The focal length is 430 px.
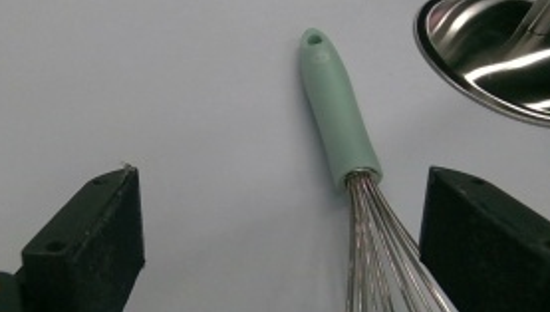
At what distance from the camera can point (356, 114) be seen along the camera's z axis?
0.736 feet

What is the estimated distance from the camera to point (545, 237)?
0.243 ft

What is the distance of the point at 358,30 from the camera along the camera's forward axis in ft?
1.02

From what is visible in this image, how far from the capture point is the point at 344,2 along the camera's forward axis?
33.0 cm

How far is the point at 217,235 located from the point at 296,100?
3.97 inches

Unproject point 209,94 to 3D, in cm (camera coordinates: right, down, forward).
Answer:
(-3.9, -3.6, 25.0)

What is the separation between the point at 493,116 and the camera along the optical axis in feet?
0.90

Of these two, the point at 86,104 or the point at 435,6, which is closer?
the point at 86,104

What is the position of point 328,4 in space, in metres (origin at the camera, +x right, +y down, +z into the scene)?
(0.039, -0.112, 0.326)

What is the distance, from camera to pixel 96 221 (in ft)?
0.24

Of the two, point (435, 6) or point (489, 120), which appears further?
point (435, 6)

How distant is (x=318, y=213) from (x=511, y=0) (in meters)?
0.25

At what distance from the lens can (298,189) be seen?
217 mm

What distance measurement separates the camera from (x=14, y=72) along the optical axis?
23.8 centimetres

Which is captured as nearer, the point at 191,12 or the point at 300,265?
the point at 300,265

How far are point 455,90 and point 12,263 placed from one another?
266mm

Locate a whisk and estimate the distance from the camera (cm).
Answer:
[358, 231], 19.0 cm

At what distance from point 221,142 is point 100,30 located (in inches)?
4.76
